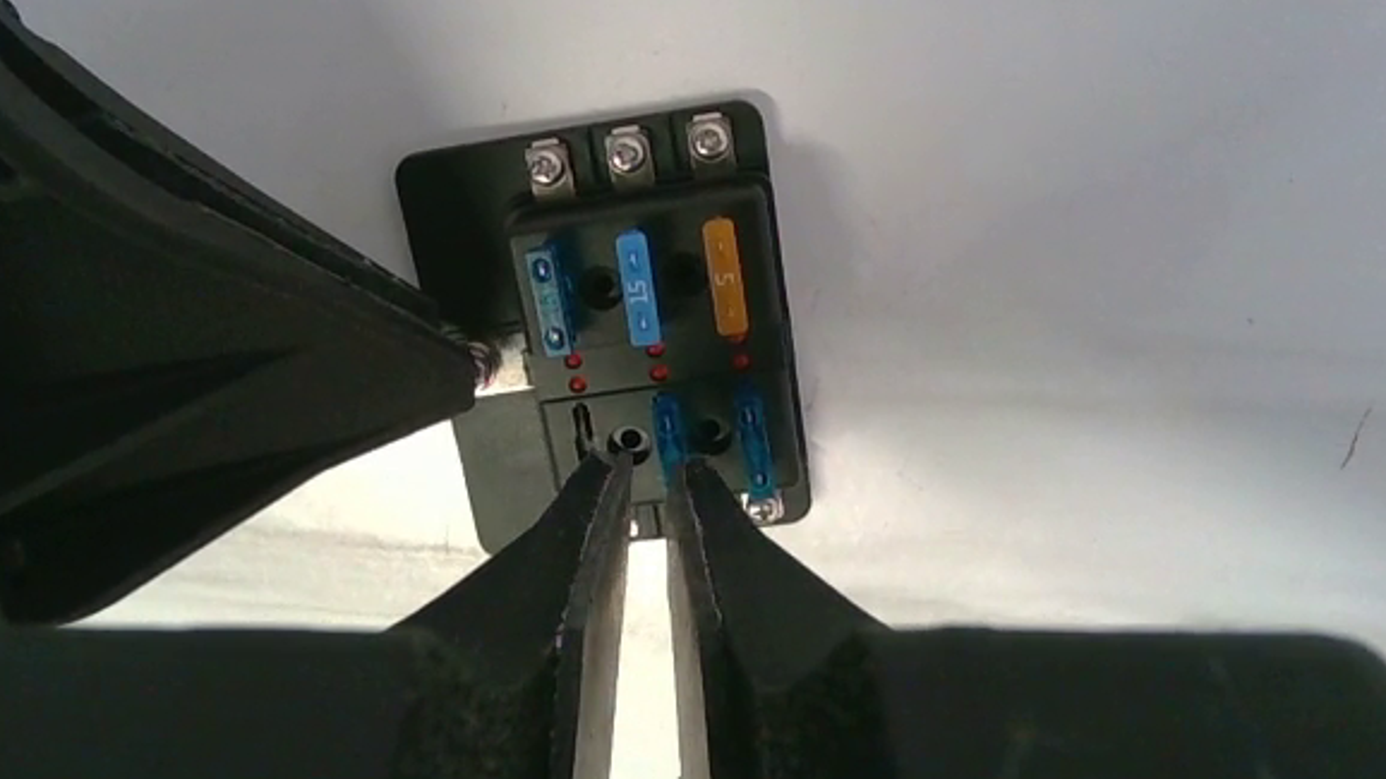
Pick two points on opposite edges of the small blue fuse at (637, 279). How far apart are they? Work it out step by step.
Actual size ≈ 1.9 cm
Edge pixels: (630, 231), (647, 343)
Size in the image = √((647 - 630)² + (343 - 231)²) = 113 px
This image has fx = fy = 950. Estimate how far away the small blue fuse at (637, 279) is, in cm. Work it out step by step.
Distance = focal length · actual size / size in the image = 950 · 1.9 / 113 = 16.0 cm
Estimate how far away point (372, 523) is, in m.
0.206
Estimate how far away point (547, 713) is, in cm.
6.8
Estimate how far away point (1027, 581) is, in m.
0.201
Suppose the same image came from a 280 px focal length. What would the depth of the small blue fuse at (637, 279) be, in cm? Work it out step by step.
Distance = focal length · actual size / size in the image = 280 · 1.9 / 113 = 4.7 cm
